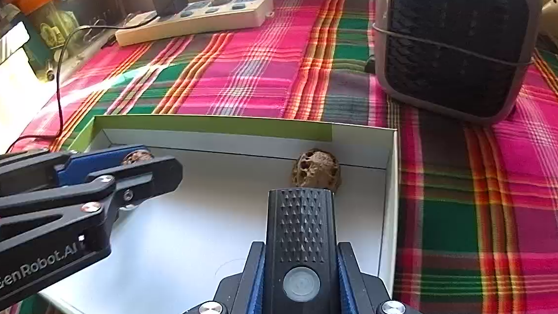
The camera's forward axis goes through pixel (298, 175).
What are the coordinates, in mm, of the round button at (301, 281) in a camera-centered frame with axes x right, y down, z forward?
[1, 37, 102]
